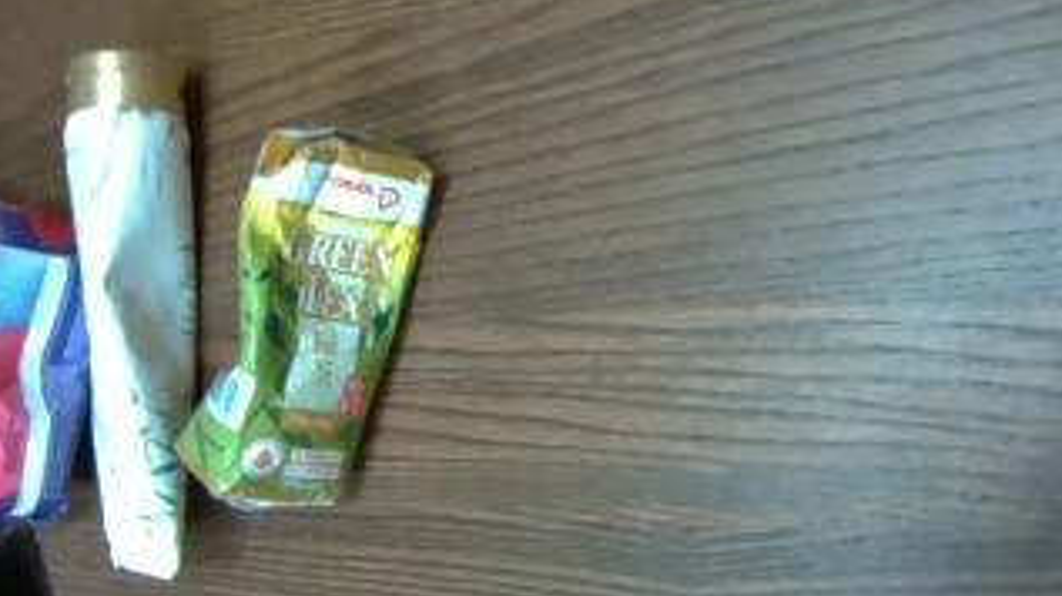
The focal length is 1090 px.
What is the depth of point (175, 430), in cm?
43.2
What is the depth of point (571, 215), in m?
0.401
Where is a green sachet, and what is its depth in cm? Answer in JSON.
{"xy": [313, 356], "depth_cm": 39.0}
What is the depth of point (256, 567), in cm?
43.5
